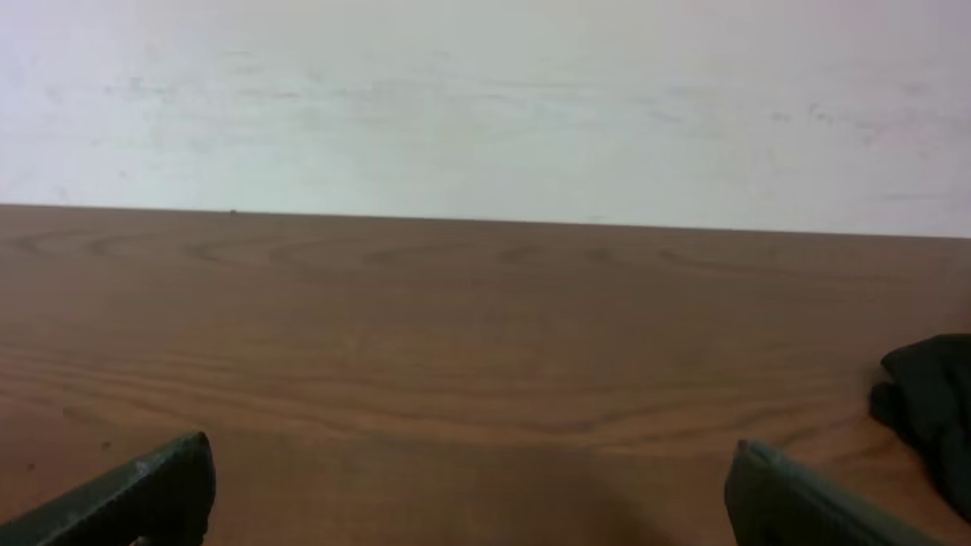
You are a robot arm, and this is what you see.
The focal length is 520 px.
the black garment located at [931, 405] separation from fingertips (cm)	35.7
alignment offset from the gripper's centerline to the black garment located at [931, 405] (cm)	right: 27.8 / down: 12.4
